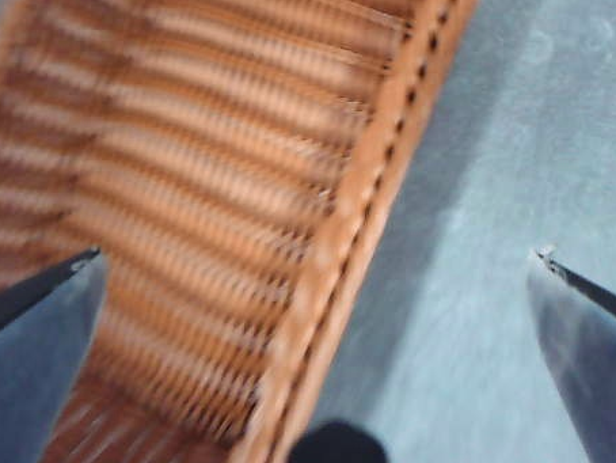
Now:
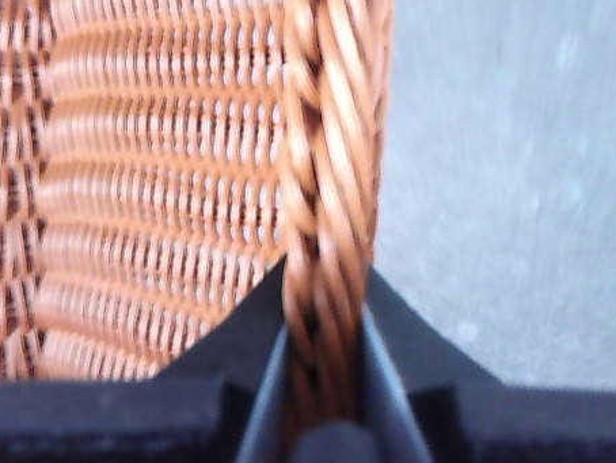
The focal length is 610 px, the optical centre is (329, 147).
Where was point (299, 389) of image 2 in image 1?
moved
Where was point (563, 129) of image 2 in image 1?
out of view
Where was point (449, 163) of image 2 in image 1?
hidden
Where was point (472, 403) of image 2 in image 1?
on the gripper
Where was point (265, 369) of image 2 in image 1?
on the gripper
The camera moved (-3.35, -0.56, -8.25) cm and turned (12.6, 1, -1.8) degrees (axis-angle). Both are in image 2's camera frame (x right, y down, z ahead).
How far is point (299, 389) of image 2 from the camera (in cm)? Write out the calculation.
In image 1: it moved, so can't triangulate
Depth ≈ 10.0 cm
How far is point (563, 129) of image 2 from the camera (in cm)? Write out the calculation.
In image 1: out of view, so can't triangulate
Depth ≈ 35.6 cm
